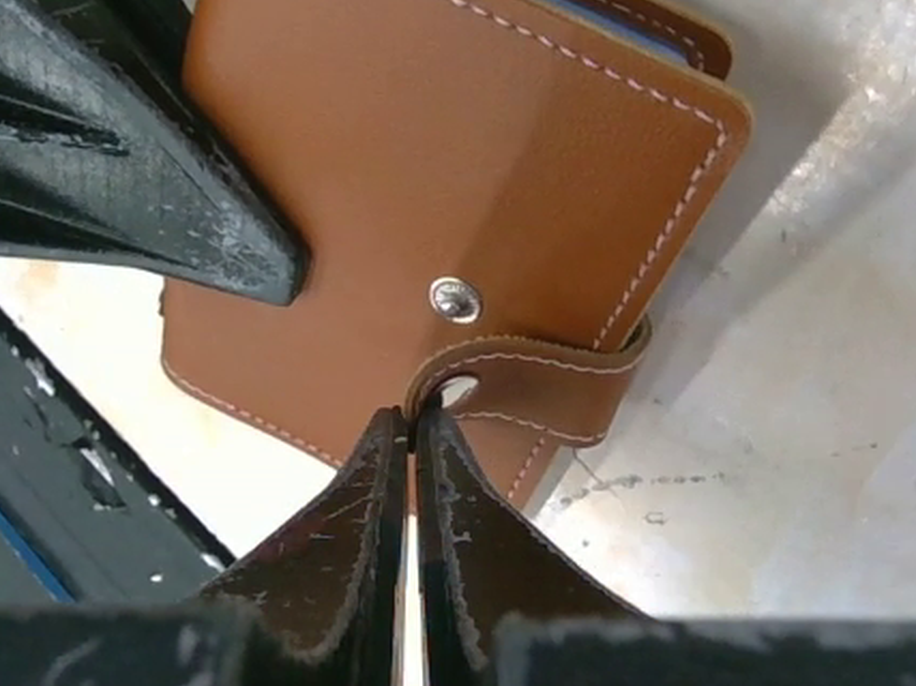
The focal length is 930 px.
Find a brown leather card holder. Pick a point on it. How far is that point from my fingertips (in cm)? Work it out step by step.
Where the fingertips would meet: at (415, 428), depth ≈ 14.9 cm
Brown leather card holder: at (468, 101), depth ≈ 12.2 cm
Ahead = object depth - fingertip depth = 12.2 - 14.9 = -2.7 cm
Right of the fingertips ≈ 0.8 cm
Down from the fingertips ≈ -4.7 cm
Total distance = √(ahead² + right² + down²) = √((-2.7)² + 0.8² + (-4.7)²) = 5.5 cm
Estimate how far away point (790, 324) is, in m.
0.141
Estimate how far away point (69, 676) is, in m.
0.032
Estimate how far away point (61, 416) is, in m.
0.262
